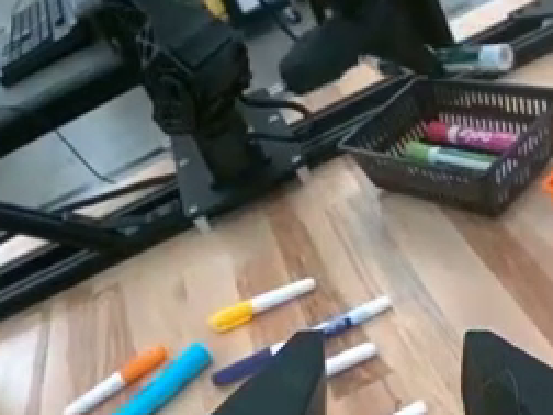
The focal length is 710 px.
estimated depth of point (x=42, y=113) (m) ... 1.051
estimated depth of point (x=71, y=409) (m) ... 0.534
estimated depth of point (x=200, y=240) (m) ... 0.671
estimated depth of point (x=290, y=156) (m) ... 0.678
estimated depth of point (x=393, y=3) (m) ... 0.484
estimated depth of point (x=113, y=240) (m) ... 0.692
